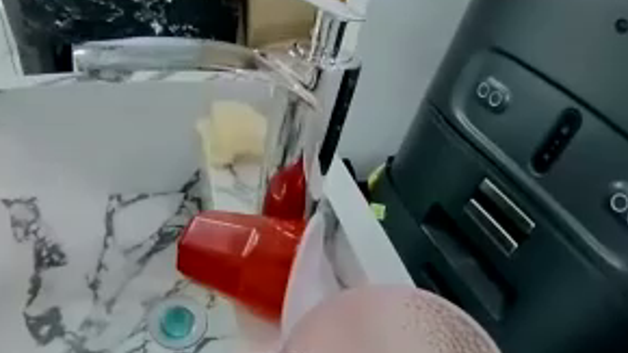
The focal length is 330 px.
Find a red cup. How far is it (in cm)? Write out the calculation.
Location: (234, 258)
Opposite edges: (225, 296), (247, 214)
Span in pixels = √((247 - 225)² + (296 - 214)²) = 85 px
Real span ≈ 5.2 cm
Depth = focal length · real span / span in pixels = 330 · 5.2 / 85 = 20.2 cm
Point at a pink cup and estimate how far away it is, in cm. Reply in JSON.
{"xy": [410, 345], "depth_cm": 13.4}
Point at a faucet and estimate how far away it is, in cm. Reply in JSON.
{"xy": [321, 74], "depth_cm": 16.5}
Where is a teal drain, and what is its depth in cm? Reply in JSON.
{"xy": [174, 323], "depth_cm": 34.7}
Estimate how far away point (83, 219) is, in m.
0.419
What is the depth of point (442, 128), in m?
0.542
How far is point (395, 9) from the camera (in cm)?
64.0
